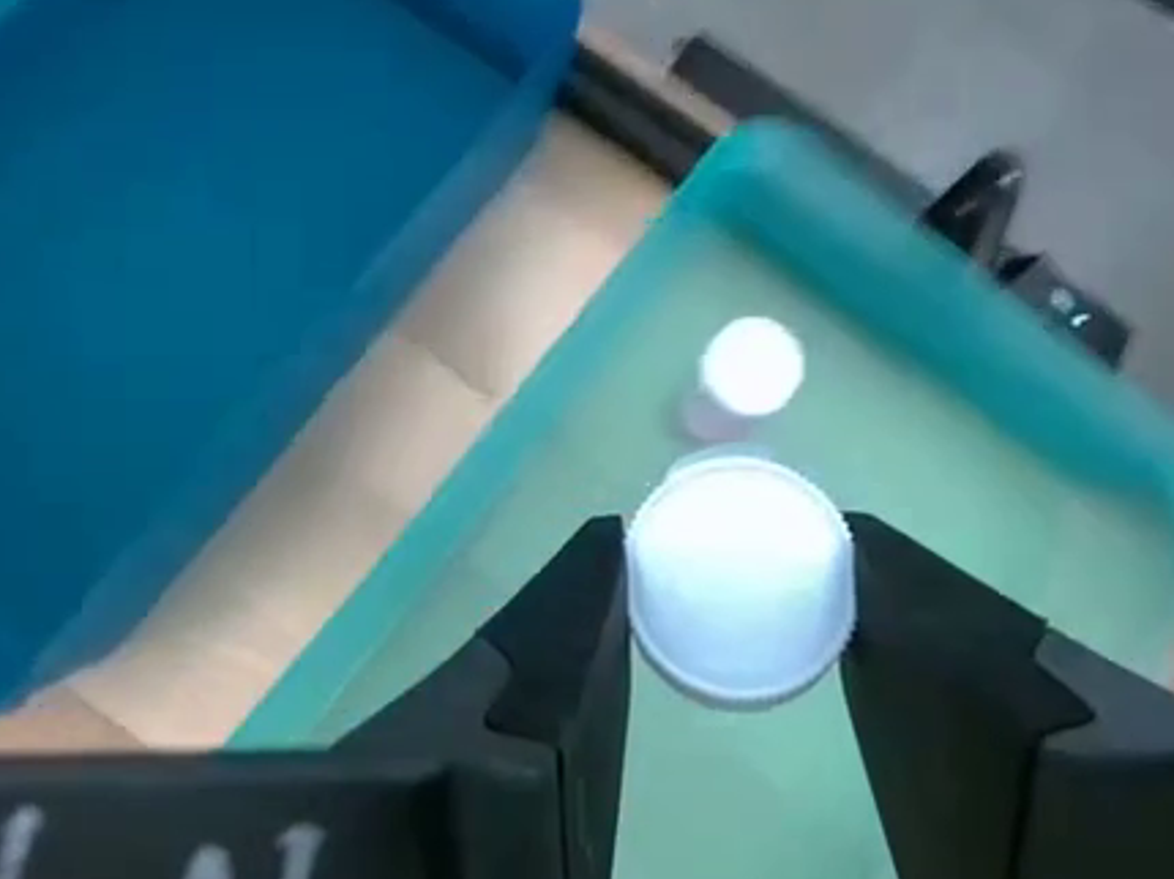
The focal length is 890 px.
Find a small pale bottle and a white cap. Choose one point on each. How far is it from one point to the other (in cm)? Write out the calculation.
Small pale bottle: at (738, 574), depth ~ 9.3 cm
White cap: at (738, 634), depth ~ 9.2 cm
Offset across the image ~ 0.6 cm
Depth offset = 9.3 - 9.2 = 0.1 cm
Distance = sqrt(offset across the image**2 + depth offset**2) = sqrt(0.6**2 + 0.1**2) = 0.6 cm
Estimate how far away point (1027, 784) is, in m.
0.060
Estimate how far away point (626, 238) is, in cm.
31.3
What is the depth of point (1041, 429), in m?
0.303
